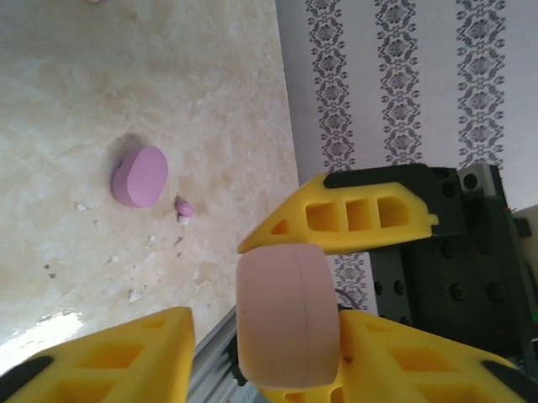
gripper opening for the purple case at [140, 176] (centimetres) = 4
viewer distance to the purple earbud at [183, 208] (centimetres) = 36
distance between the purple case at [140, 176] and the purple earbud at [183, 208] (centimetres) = 8
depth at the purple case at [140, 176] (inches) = 11
